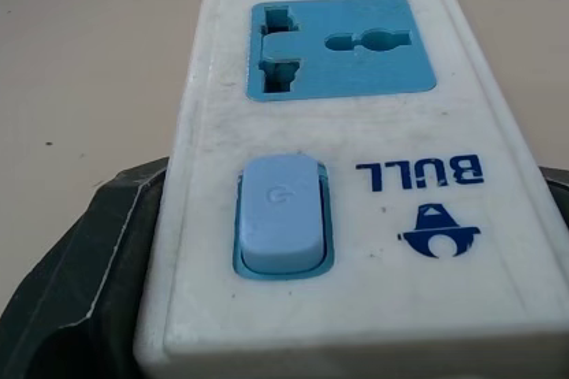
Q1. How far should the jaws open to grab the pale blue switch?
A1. 1.0 cm.

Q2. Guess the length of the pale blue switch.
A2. 1.6 cm.

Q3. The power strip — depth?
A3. 6.8 cm.

